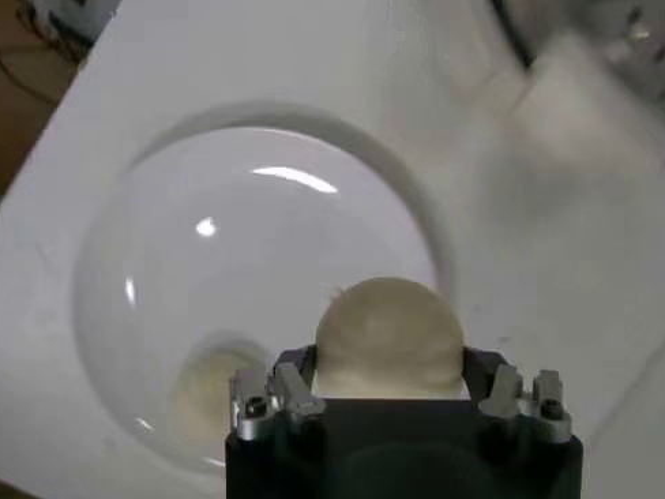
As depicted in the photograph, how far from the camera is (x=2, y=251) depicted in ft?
1.324

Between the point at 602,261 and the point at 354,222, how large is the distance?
0.252 m

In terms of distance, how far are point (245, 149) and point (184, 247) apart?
101 mm

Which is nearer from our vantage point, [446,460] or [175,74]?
[446,460]

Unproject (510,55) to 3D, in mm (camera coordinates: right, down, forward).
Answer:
(107, -116, 263)

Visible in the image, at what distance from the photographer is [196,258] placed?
1.330ft

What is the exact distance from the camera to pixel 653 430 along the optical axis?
44.4 cm

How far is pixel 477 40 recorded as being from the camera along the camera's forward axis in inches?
12.22

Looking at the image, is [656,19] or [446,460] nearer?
[446,460]

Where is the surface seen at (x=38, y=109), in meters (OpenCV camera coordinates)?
(-0.658, -0.314, 1.069)

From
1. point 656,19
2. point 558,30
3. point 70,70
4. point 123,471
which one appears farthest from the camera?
point 70,70

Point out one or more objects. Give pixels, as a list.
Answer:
- baozi (387, 337)

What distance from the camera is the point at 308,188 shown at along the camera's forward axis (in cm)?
39.3

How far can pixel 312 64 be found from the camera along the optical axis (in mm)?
388

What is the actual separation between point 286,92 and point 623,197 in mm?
332

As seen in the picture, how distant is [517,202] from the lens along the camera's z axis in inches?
16.25

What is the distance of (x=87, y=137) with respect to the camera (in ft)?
1.285

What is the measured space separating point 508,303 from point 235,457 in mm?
353
